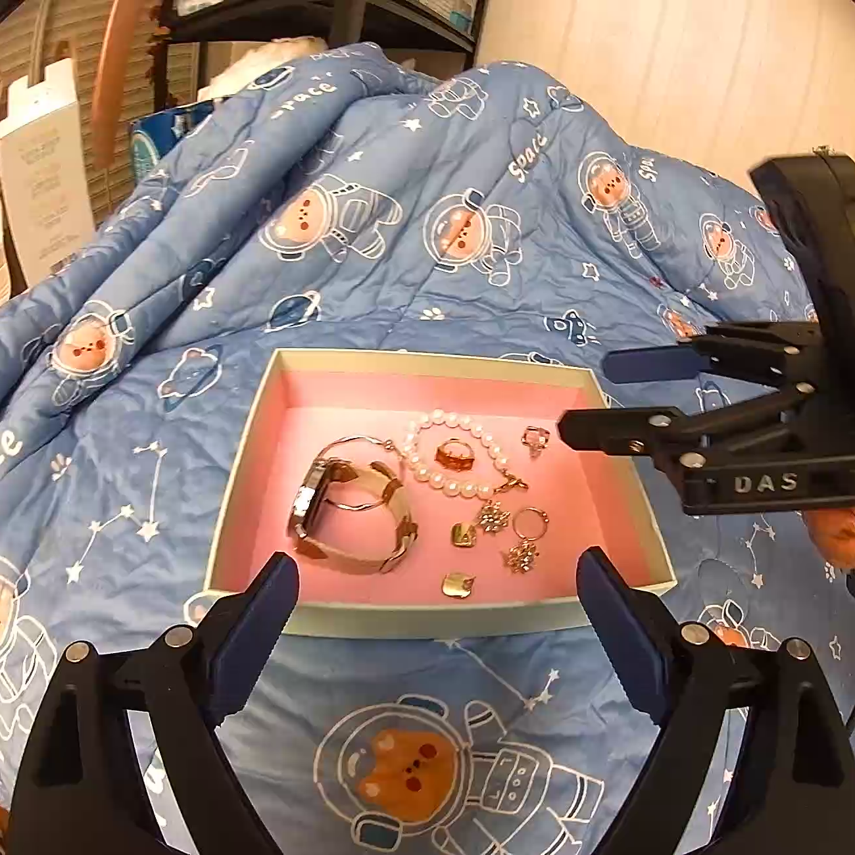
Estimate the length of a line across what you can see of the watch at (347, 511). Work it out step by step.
Physical size ≈ 6.0 cm
Opposite edges: (297, 491), (415, 538)
Size in the image = √((415 - 297)² + (538 - 491)²) = 127 px
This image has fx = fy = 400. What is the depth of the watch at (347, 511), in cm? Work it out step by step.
Depth = focal length × physical size / size in the image = 400 × 6.0 / 127 = 18.9 cm
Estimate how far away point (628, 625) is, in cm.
7.7
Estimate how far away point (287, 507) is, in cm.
20.5
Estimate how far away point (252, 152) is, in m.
0.245
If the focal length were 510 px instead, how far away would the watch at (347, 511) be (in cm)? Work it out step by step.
Depth = focal length × physical size / size in the image = 510 × 6.0 / 127 = 24.1 cm
